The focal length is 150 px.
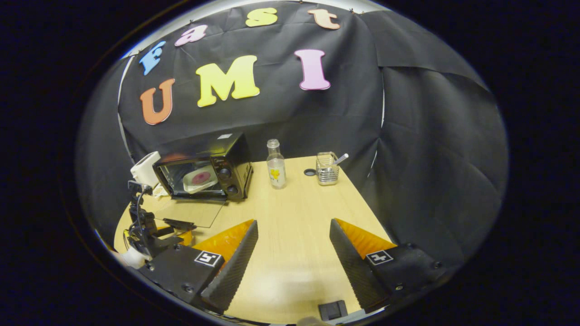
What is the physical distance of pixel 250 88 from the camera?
0.64 metres

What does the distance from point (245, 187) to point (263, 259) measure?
29.1 cm

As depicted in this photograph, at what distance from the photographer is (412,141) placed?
555 millimetres

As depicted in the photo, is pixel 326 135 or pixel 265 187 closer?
pixel 265 187

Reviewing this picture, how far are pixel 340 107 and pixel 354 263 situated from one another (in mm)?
832

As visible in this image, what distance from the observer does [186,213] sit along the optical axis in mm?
394

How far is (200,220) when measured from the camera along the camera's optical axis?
0.37 meters

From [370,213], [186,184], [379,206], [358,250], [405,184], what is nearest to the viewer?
[358,250]

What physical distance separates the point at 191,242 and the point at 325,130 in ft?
2.79

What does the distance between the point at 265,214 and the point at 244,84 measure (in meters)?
0.71

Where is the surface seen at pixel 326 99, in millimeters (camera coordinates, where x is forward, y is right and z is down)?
(700, 194, -415)

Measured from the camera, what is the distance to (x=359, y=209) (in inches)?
15.58

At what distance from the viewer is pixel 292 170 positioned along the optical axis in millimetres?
647

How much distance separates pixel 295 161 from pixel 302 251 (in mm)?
502

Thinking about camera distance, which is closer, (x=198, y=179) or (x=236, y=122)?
(x=198, y=179)

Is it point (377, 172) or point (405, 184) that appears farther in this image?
point (377, 172)

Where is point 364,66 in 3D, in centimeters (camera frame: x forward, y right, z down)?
(58.6, 45.2, -69.7)

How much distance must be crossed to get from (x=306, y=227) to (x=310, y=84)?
745mm

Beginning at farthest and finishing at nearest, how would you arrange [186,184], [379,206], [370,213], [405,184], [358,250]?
1. [379,206]
2. [405,184]
3. [186,184]
4. [370,213]
5. [358,250]

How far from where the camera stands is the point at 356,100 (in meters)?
0.70

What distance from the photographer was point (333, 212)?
15.77 inches

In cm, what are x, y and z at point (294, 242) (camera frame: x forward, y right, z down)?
(31.6, 1.0, 21.5)

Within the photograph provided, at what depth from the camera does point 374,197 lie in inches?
36.51
